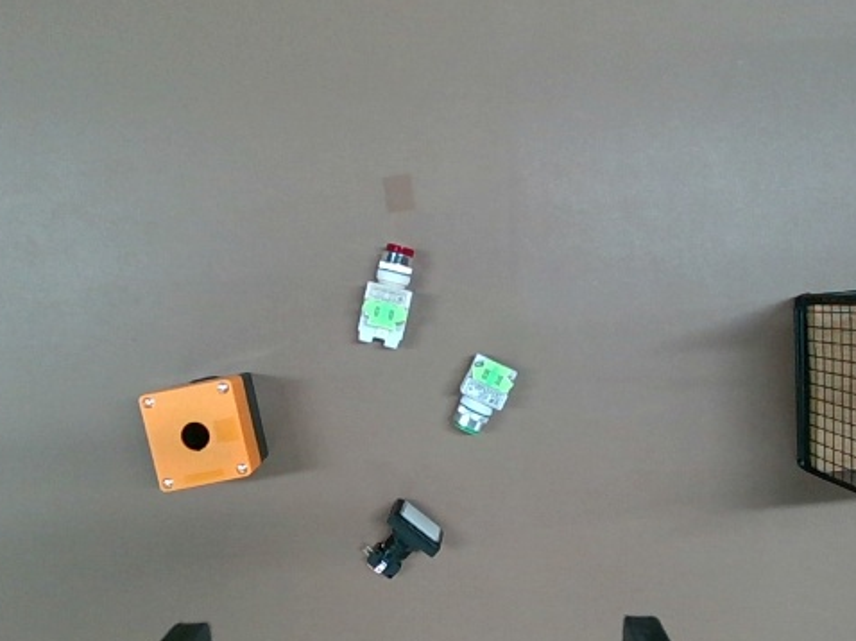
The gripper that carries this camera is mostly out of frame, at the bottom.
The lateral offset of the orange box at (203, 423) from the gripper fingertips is one hundred ninety-one millimetres left.
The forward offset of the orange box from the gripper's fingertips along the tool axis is three hundred sixty-four millimetres.
